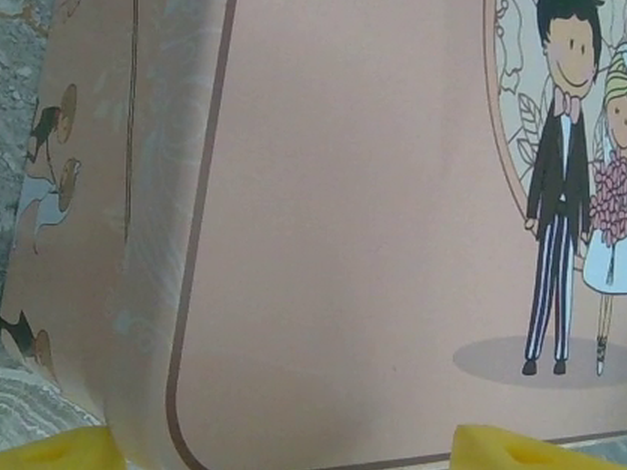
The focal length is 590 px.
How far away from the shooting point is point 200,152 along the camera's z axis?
7.5 cm

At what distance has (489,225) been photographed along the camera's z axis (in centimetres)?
11.7

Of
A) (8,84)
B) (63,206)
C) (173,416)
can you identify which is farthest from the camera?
(8,84)

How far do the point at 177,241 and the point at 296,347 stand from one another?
0.024 m

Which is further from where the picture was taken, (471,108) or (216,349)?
(471,108)

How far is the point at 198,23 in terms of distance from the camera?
0.253 feet

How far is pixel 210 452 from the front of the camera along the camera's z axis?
0.076 m

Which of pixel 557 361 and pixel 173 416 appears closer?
pixel 173 416

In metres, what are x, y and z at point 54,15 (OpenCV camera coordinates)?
(-0.063, -0.054, 0.139)

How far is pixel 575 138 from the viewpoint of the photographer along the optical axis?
14.1 cm

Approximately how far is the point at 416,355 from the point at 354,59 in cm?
5.0

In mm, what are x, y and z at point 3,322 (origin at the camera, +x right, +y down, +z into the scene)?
(-72, 20, 132)

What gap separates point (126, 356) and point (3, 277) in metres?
0.080

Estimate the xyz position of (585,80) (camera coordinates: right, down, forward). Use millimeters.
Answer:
(64, -36, 143)

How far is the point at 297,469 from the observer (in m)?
0.085

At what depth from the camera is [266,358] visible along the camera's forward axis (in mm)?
81

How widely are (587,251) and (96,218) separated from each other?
0.377 feet

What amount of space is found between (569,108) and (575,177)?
16 mm

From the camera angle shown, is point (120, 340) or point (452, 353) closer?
point (120, 340)

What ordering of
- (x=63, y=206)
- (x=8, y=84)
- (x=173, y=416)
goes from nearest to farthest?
1. (x=173, y=416)
2. (x=63, y=206)
3. (x=8, y=84)

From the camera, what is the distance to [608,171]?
154mm

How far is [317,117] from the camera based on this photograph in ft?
0.287

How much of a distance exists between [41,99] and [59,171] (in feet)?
0.108
